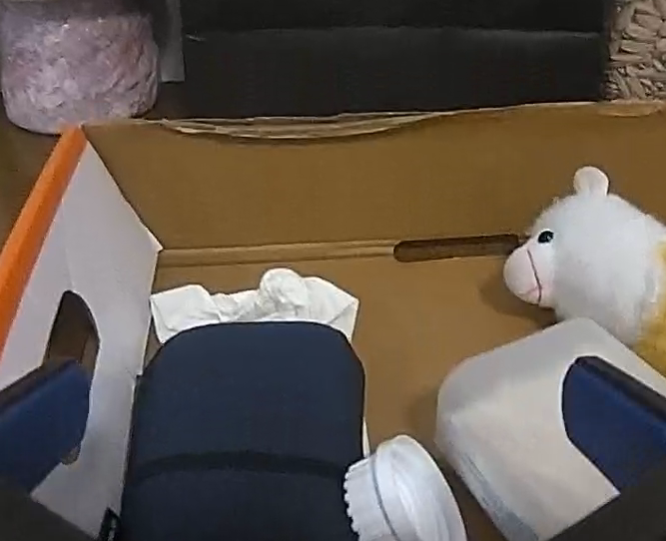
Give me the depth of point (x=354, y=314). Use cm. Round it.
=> 28 cm.
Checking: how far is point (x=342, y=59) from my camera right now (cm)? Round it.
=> 43 cm.
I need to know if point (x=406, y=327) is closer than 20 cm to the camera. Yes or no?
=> No.
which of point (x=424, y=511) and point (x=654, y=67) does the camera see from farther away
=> Point (x=654, y=67).
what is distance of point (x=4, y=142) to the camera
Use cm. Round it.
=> 45 cm.
